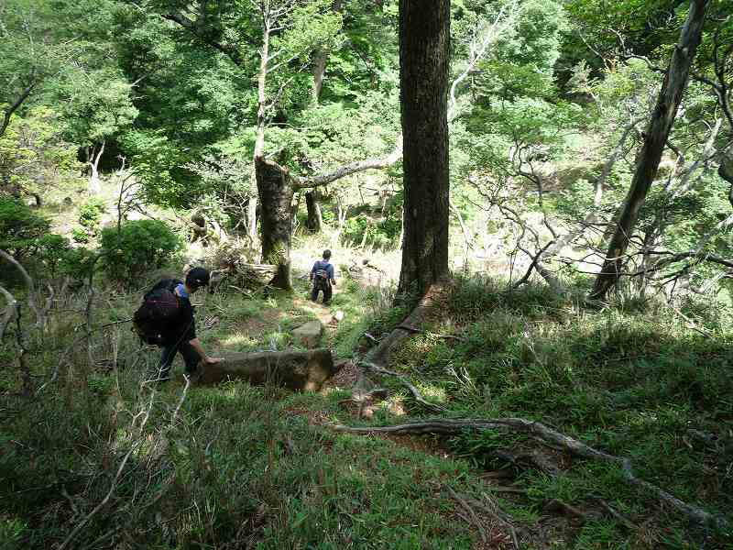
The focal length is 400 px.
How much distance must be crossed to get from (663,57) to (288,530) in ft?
41.4

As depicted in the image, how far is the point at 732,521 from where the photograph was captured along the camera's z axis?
200 cm

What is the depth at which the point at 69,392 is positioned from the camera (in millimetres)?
2992

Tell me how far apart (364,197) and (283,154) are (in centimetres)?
669

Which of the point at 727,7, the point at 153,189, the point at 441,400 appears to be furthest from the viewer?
the point at 153,189

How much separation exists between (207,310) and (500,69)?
41.0 ft

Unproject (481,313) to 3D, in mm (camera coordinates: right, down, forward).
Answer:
(1567, 531, 5445)

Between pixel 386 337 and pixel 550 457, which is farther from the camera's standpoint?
pixel 386 337

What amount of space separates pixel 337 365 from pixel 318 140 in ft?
39.3

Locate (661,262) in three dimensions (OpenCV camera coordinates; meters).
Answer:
(3.27, -0.14, 4.43)

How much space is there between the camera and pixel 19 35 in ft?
62.5

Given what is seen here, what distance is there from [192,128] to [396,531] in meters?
18.4

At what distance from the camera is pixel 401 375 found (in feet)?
15.5

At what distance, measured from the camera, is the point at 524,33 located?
21.7 m

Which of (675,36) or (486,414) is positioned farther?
(675,36)

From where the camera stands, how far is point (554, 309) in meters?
5.04

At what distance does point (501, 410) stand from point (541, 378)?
487 mm

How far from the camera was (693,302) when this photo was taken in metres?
4.82

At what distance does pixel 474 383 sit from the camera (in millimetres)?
4109

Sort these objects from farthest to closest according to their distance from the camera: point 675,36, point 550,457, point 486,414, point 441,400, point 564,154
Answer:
point 564,154 > point 675,36 > point 441,400 > point 486,414 > point 550,457

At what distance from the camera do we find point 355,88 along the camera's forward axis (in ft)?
63.2

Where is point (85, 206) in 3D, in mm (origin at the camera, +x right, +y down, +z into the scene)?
(-9891, -2404, 14070)

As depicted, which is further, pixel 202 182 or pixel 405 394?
pixel 202 182
